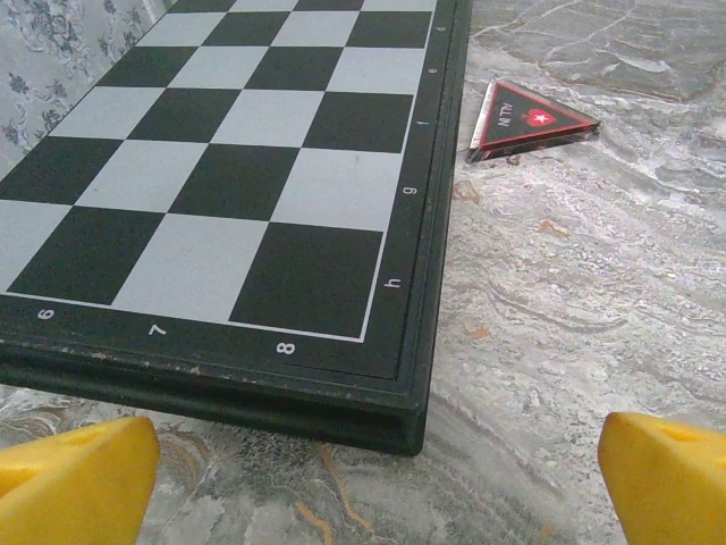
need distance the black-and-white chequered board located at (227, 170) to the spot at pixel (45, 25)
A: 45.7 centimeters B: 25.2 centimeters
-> B
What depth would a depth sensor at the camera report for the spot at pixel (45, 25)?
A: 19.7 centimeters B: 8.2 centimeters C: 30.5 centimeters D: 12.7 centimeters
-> C
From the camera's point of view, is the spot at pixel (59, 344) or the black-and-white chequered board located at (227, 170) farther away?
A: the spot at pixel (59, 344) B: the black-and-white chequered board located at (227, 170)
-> B
